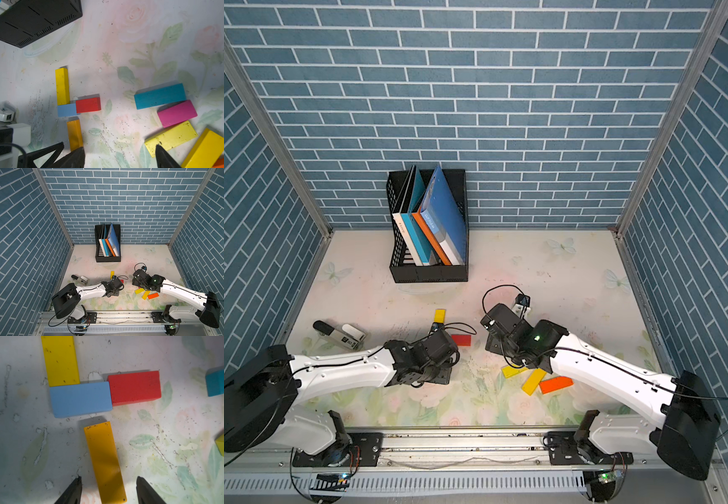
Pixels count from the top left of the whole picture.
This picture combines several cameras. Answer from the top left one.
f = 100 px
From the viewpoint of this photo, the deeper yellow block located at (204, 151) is 167 millimetres away.
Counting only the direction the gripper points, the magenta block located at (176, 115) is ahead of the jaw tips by 83 millimetres.
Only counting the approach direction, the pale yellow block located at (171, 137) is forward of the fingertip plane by 67 millimetres.
